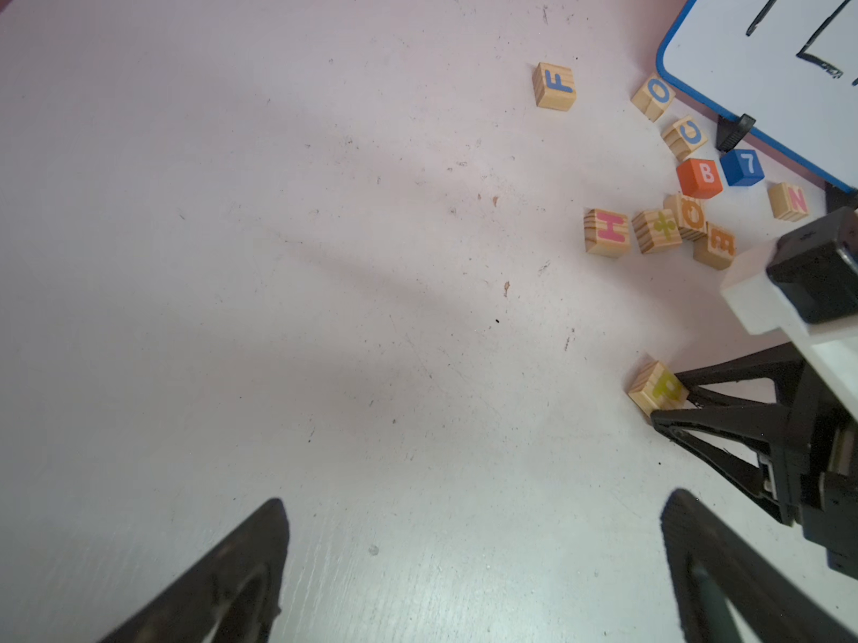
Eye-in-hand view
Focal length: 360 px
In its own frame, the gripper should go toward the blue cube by 26.3 cm to the right and 5.0 cm up.
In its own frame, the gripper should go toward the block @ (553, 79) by 7.6 cm to the right and 11.7 cm up.
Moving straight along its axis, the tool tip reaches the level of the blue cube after 29.1 cm.
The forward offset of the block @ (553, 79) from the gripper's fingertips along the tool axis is 27.8 cm.
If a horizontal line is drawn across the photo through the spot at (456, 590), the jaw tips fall above it.
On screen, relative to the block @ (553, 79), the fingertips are lower.
